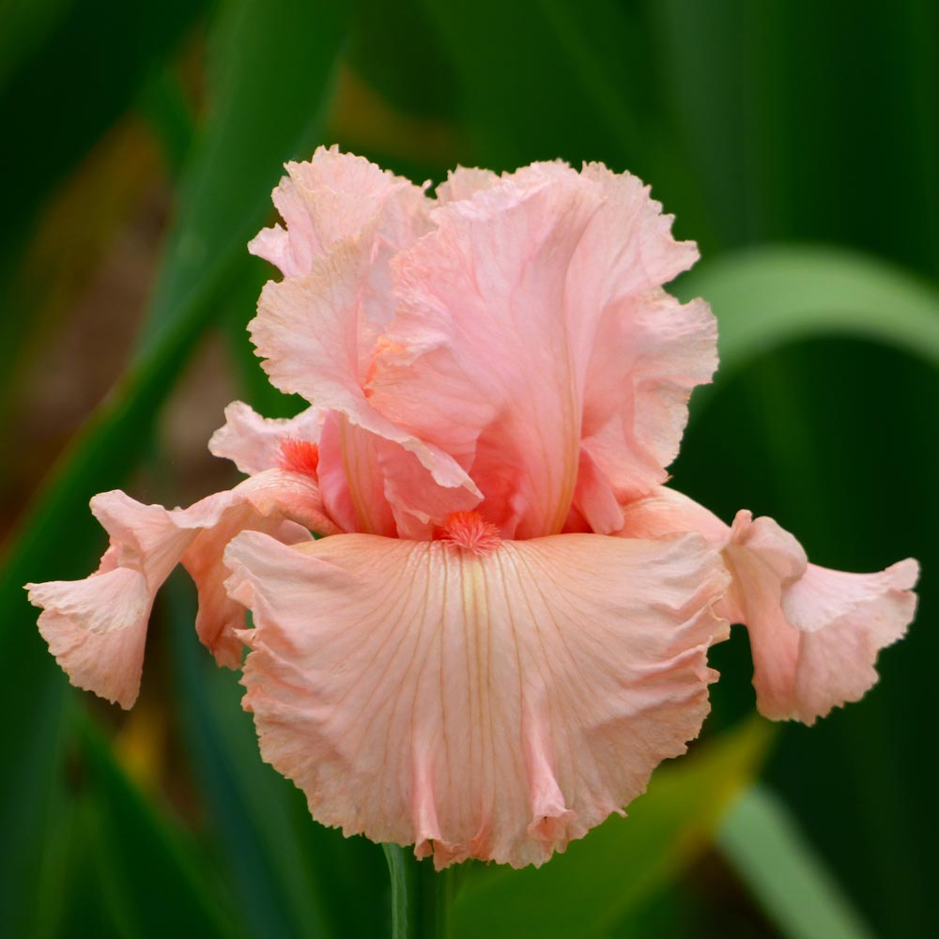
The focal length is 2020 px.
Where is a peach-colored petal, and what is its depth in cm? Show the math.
Location: (474, 679)
Edges: (245, 683), (711, 675)
Apparent size = √((711 - 245)² + (683 - 675)²) = 466 px
True size ≈ 7.7 cm
Depth = focal length × true size / apparent size = 2020 × 7.7 / 466 = 33.4 cm
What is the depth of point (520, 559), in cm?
35.3
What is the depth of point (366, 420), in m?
0.359
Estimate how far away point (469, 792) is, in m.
0.331
